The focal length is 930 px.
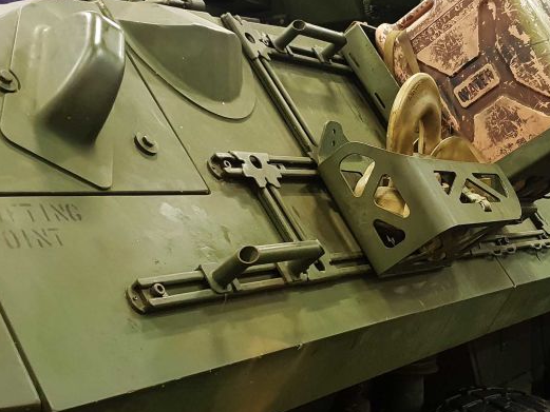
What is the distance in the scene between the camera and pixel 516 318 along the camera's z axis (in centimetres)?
300

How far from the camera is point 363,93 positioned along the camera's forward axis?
293cm

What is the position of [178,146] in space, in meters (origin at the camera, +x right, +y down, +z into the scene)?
(-0.21, -0.13, 2.03)

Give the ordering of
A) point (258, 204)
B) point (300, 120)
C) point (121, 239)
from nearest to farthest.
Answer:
point (121, 239), point (258, 204), point (300, 120)

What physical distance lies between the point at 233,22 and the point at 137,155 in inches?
31.7

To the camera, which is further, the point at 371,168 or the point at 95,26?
the point at 371,168

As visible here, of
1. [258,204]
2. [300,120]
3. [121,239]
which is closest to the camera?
[121,239]

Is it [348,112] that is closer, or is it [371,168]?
[371,168]

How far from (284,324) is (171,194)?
35 centimetres

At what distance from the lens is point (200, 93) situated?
7.28 ft

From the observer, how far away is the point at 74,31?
180 cm

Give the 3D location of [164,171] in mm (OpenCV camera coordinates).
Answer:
(-225, -71, 1924)

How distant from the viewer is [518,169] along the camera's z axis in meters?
2.48

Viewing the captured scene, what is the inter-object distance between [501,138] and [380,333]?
2.44ft

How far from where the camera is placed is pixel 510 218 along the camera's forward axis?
92.6 inches

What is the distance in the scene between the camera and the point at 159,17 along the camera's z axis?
2.24 meters

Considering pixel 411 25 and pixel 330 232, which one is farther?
pixel 411 25

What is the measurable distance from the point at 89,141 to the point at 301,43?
1.21m

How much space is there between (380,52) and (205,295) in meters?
1.42

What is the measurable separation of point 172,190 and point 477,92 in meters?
1.06

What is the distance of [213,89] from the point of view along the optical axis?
88.6 inches

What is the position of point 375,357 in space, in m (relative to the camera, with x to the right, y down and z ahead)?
(0.24, 0.36, 2.17)

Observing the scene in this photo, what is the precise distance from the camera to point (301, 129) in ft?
7.95
